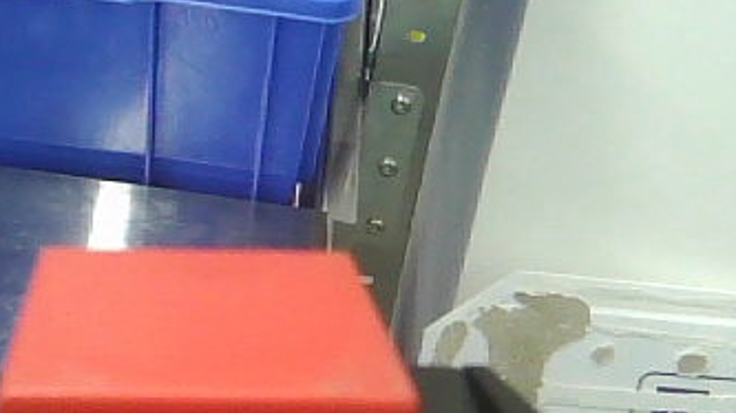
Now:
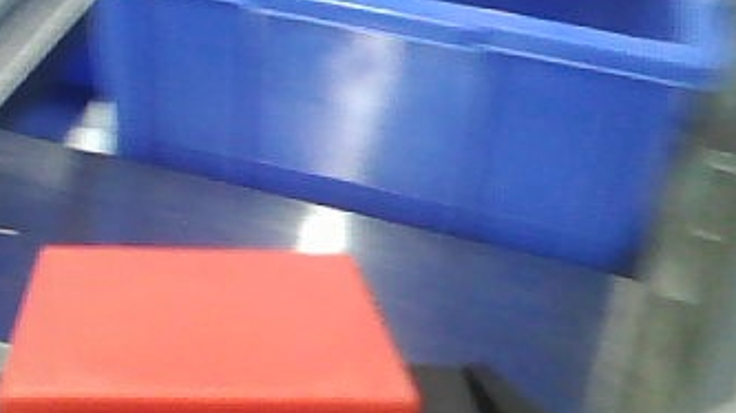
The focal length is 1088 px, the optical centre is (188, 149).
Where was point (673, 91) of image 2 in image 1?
[319, 28]
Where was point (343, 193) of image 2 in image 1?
[39, 152]
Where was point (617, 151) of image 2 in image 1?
[280, 88]
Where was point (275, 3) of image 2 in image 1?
out of view
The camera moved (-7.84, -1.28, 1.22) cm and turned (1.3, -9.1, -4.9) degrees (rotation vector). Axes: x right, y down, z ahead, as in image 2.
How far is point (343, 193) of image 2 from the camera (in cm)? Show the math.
Match in image 1: (39, 152)
Lens distortion: small
Without the rotation = (39, 152) rotated by (-1.3, 9.1, 4.9) degrees = (212, 171)
Parallax in x = 212 − 343 = -131 px
Pixels from centre = 212 − 188 = 24 px
Depth = (focal length × move right − pixels from centre × move ahead) / parallax = (1088 × (-7.84) − 24 × 1.22) / (-131) = (-8529.92 − 29.28) / (-131) = -8559.2 / (-131) = 65.3 cm
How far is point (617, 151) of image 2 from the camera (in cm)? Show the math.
Match in image 1: (280, 88)
Lens distortion: small
Without the rotation = (280, 88) rotated by (-1.3, 9.1, 4.9) degrees = (462, 127)
Parallax in x = 462 − 617 = -155 px
Pixels from centre = 462 − 188 = 274 px
Depth = (focal length × move right − pixels from centre × move ahead) / parallax = (1088 × (-7.84) − 274 × 1.22) / (-155) = (-8529.92 − 334.28) / (-155) = -8864.2 / (-155) = 57.2 cm
